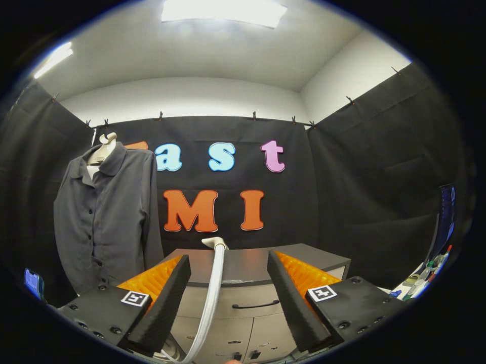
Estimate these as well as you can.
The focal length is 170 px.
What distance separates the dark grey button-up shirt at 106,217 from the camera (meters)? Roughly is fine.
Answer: 0.38
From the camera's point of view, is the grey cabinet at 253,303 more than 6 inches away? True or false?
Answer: True
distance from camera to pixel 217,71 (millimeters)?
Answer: 2156
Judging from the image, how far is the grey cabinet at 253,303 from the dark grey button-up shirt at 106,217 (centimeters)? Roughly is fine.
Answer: 51
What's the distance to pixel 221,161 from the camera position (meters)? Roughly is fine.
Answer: 1.27
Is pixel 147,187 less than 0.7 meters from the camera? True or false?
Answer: True
